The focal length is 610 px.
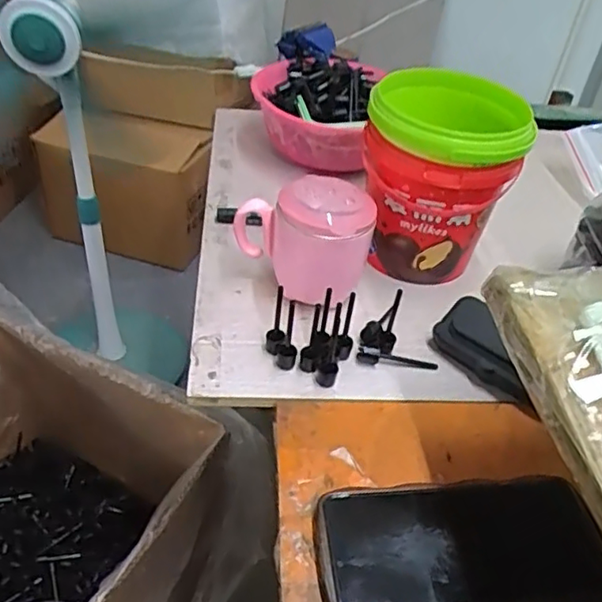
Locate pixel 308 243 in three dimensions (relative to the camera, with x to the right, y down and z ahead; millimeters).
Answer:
(6, -47, 493)

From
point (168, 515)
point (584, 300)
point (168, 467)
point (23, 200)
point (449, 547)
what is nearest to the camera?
point (584, 300)

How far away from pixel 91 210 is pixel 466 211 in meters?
0.803

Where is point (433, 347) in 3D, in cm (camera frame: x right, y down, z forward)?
(10.8, 3.8, 49.7)

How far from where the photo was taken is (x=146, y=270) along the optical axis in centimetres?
162.4

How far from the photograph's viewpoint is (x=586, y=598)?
0.333 m

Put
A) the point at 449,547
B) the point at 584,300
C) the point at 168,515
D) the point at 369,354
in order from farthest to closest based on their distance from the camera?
the point at 168,515 > the point at 369,354 > the point at 449,547 > the point at 584,300

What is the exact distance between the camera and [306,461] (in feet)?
1.321

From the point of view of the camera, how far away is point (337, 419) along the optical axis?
0.433 meters

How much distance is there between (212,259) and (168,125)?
1.115m

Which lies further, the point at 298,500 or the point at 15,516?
the point at 15,516

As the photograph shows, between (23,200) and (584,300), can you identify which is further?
(23,200)

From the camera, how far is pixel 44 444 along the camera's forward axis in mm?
1108

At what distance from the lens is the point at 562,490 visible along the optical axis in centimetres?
38.6

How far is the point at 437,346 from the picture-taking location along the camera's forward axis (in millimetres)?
492

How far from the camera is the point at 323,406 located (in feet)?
1.448

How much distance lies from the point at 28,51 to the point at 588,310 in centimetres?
82.5

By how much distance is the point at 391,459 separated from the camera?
411 mm

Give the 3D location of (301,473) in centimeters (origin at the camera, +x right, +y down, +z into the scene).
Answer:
(0.1, 11.2, 39.6)

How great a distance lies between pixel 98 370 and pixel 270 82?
0.424 metres

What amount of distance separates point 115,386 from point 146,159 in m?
0.841

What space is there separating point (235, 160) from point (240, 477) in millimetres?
378
